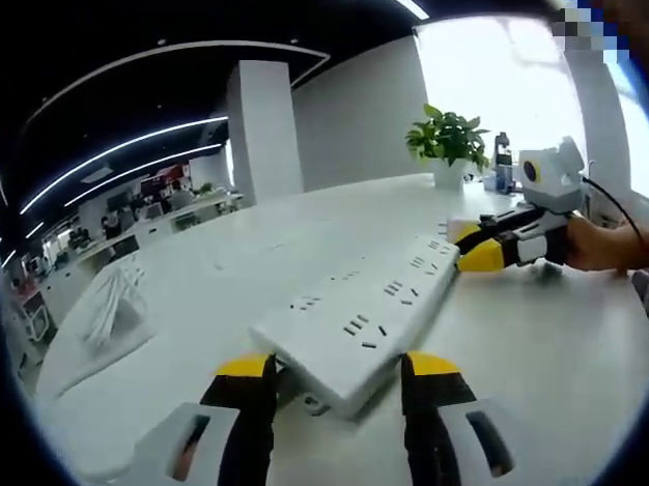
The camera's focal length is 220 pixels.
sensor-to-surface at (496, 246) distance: 6.1in
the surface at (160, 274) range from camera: 13.5in
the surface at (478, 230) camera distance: 7.9in
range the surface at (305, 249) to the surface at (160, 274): 11.9in
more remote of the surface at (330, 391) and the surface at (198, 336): the surface at (198, 336)
